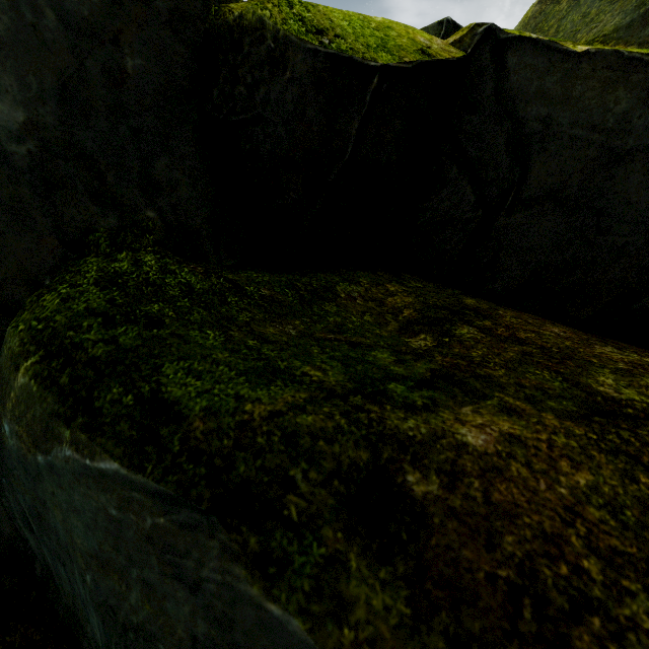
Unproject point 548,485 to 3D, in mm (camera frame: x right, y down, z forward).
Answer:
(376, 270, 546)

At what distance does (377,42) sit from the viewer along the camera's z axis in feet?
3.94

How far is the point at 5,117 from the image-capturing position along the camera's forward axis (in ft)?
2.93

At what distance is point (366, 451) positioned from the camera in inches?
22.2

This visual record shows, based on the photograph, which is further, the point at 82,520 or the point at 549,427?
the point at 82,520

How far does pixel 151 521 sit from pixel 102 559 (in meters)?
0.27

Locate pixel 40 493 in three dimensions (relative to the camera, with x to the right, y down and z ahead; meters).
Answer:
(-0.70, 0.41, 0.79)

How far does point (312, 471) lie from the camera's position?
1.76 ft

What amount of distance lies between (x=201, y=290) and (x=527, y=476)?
36.8 inches

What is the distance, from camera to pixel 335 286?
4.30 feet

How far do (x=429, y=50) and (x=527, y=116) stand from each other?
1.80ft

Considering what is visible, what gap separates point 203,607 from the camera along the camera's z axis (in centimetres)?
54

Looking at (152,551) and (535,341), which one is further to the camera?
(535,341)

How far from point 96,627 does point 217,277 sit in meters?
1.02

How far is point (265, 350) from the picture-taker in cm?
83

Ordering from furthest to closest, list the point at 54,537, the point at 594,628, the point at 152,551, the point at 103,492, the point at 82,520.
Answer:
the point at 54,537
the point at 82,520
the point at 103,492
the point at 152,551
the point at 594,628

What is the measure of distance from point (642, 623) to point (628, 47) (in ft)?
9.09

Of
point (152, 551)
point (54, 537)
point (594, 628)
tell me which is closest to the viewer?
point (594, 628)

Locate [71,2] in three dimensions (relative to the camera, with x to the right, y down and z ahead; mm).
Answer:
(-712, -905, 913)

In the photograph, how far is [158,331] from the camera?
819 millimetres

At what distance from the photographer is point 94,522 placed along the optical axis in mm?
683

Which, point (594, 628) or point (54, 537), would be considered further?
point (54, 537)

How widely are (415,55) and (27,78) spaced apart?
4.11 ft
